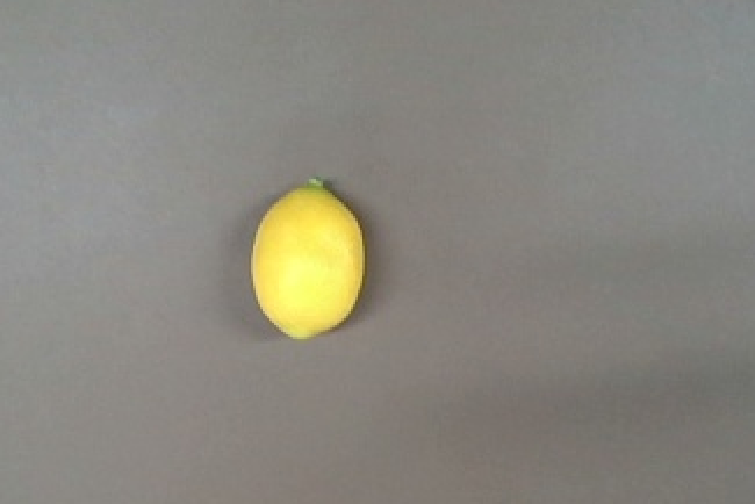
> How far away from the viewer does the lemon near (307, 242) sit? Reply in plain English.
From the viewpoint of this photo, the lemon near (307, 242) is 48.5 cm away.
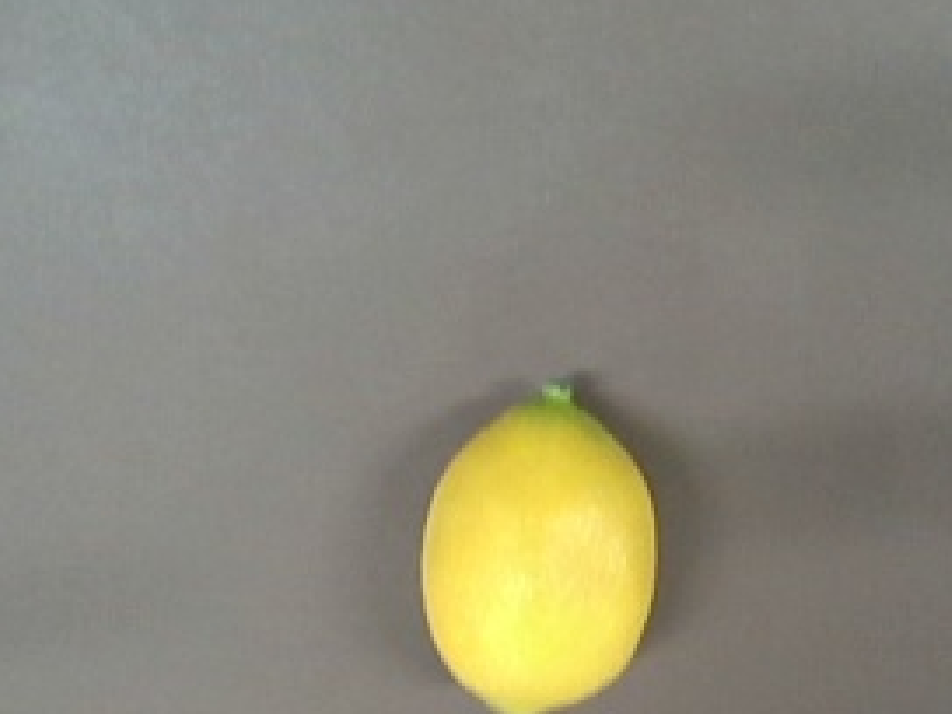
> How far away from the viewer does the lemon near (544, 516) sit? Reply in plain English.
From the viewpoint of this photo, the lemon near (544, 516) is 33.8 cm away.
